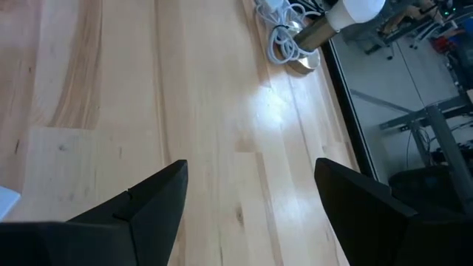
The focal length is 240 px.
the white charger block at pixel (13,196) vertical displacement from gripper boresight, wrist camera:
Down: 3.0 centimetres
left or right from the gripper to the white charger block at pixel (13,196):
Left
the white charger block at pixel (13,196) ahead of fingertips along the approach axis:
2.2 centimetres
